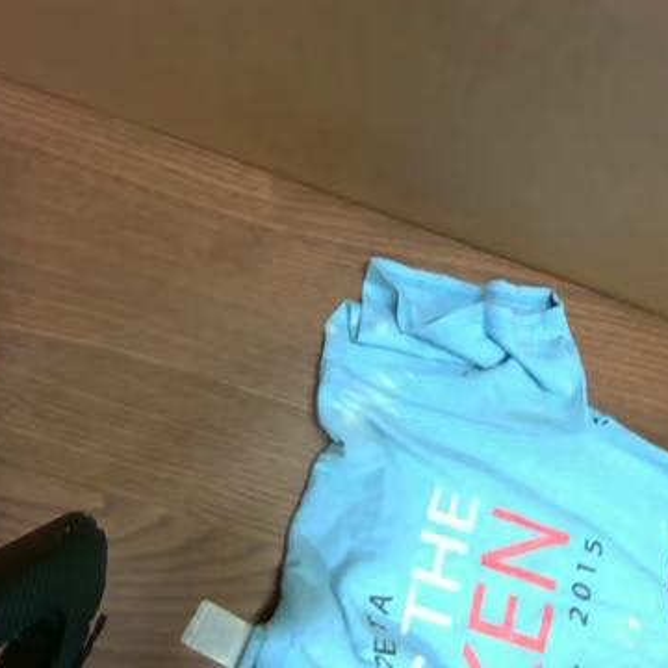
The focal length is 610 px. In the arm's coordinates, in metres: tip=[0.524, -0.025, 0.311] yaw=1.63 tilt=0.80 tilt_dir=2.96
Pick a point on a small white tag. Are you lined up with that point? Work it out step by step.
Small white tag: at (216, 633)
Spot straight below the gripper: (273, 536)
Gap right in the image ≈ -0.030 m
Gap up in the image ≈ -0.056 m
Image right, in the arm's axes = (cos(yaw), sin(yaw)) = (cos(1.63), sin(1.63)) = (-0.059, 0.998)
Image up, in the arm's axes = (-sin(yaw), cos(yaw)) = (-0.998, -0.059)
Move = gap right × image right + gap up × image up = -0.030 × (-0.059, 0.998) + (-0.056) × (-0.998, -0.059) = (0.058, -0.027) m
Goal = tip + move = (0.524, -0.025) + (0.058, -0.027) = (0.582, -0.052) m
Length of the move = √(0.058² + (-0.027)²) = 0.064 m
Lined up (within 0.02 m)? 0.064 ≥ 0.02, so no
